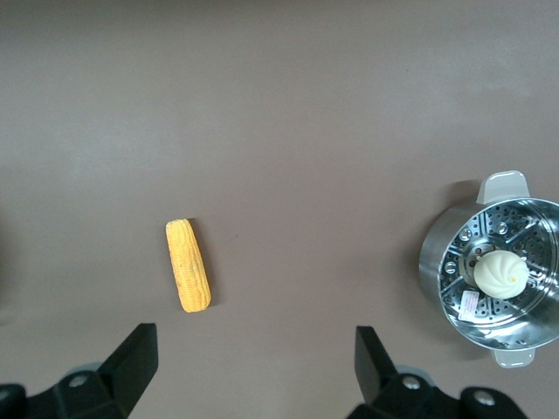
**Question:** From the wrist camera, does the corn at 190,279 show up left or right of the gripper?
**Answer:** Pretty sure it's left.

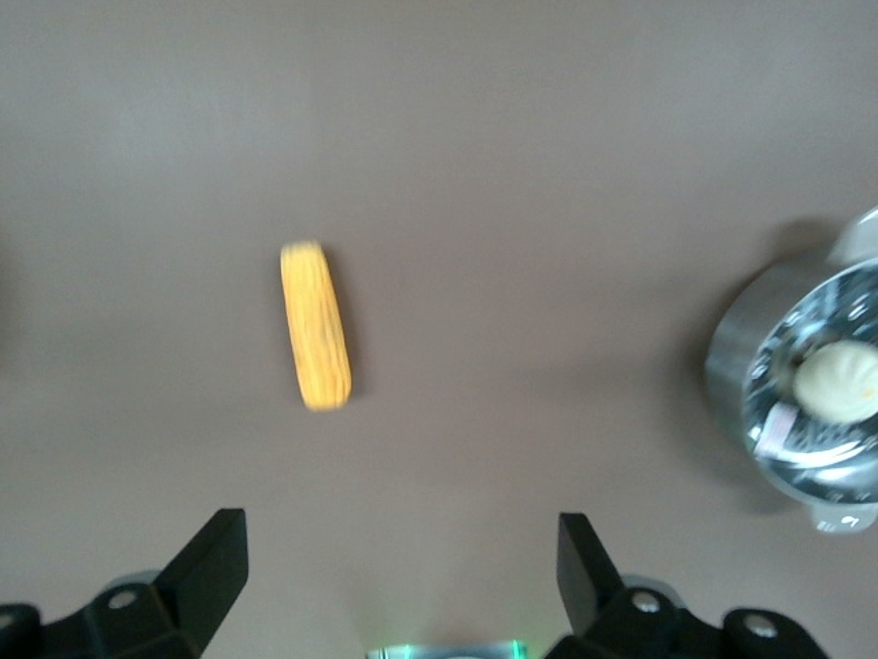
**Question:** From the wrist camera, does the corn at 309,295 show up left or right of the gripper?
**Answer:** Pretty sure it's left.

